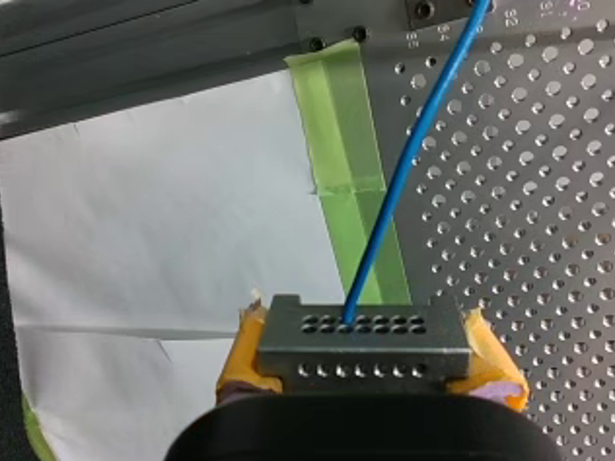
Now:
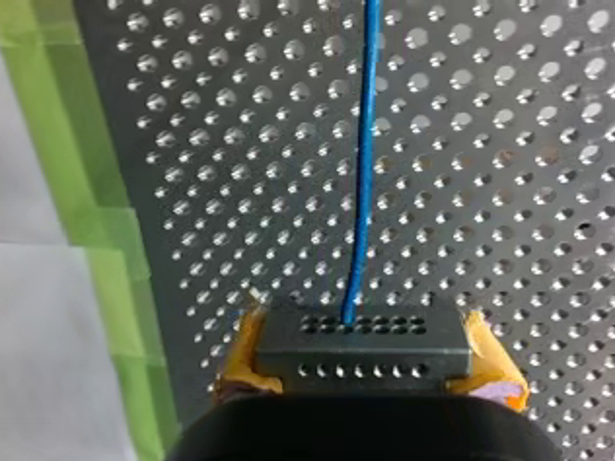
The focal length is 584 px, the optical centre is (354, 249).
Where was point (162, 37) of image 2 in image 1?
[453, 182]
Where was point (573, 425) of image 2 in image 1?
out of view
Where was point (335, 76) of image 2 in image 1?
[596, 200]
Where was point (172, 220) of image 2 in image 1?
hidden
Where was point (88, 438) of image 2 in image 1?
out of view
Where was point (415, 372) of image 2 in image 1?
moved
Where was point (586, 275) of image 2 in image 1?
out of view
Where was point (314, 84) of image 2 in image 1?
[577, 207]
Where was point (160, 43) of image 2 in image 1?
[450, 186]
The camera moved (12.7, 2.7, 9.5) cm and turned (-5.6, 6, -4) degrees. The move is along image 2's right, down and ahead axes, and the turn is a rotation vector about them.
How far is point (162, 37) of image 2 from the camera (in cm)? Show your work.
Same point in image 1: (453, 182)
Lens distortion: small
With the camera's turn undone = (453, 182) rotated by (5.6, -6, 4) degrees = (398, 130)
Parallax in x = 398 - 162 = 236 px
Pixels from centre = 398 - 354 = 44 px
Depth = (focal length * move right - pixels from centre * move ahead) / parallax = (584 * 12.7 - 44 * 9.5) / 236 = (7416.8 - 418) / 236 = 6998.8 / 236 = 29.7 cm
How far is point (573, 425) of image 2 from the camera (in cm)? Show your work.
Same point in image 1: out of view, so can't triangulate
Depth ≈ 35.5 cm
